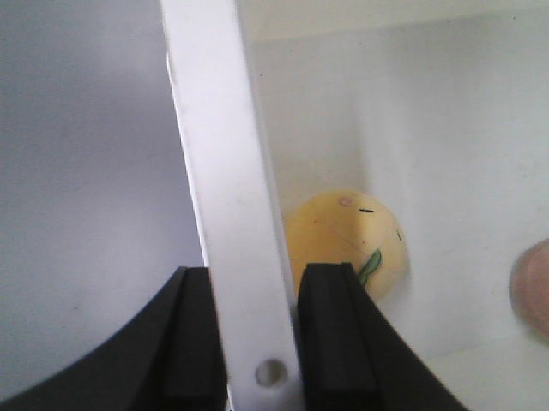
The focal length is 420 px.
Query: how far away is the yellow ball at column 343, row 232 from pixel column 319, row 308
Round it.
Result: ~15 centimetres
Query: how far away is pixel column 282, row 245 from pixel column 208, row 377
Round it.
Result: ~3 centimetres
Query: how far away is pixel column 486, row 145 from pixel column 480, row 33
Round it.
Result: ~9 centimetres
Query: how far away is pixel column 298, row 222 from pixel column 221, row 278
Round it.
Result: ~17 centimetres
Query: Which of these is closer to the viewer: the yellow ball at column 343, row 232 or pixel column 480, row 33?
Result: The yellow ball at column 343, row 232 is nearer the lens.
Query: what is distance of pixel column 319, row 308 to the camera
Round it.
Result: Its depth is about 9 centimetres.
